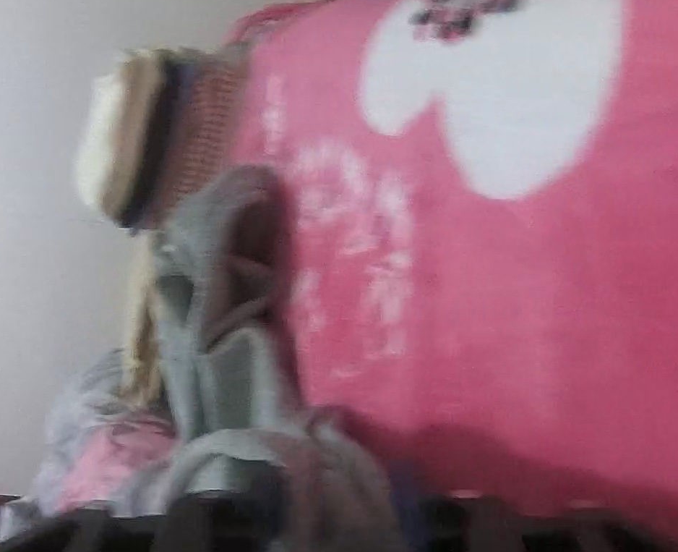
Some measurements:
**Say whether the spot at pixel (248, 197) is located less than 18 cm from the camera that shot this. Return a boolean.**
False

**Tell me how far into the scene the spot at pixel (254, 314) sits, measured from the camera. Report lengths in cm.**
Around 39.9 cm.

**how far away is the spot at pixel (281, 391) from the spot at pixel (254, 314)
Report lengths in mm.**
Around 74 mm.

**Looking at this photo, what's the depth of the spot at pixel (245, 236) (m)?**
Around 0.405 m.

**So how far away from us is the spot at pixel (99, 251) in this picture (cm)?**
Around 163.0 cm.

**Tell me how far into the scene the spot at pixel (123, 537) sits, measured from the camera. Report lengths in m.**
Around 0.077 m.

